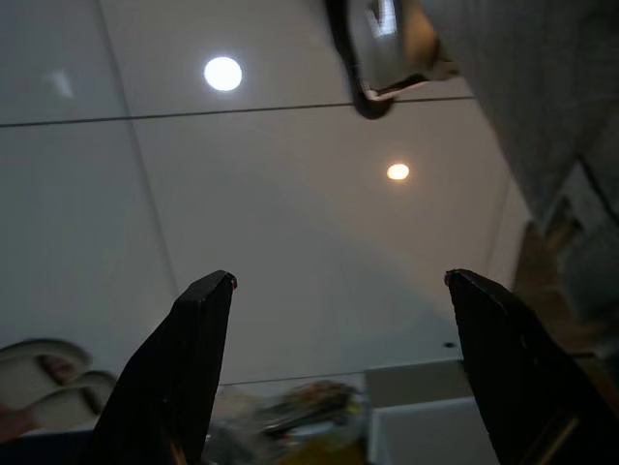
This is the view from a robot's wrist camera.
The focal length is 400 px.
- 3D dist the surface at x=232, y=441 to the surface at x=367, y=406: 12.7 inches
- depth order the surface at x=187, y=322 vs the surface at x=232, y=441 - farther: the surface at x=232, y=441
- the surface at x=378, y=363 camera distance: 35.8 inches
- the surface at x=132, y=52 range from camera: 21.0 inches
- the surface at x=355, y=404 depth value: 36.5 inches
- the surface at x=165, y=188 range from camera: 24.8 inches
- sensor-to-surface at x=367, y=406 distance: 35.5 inches
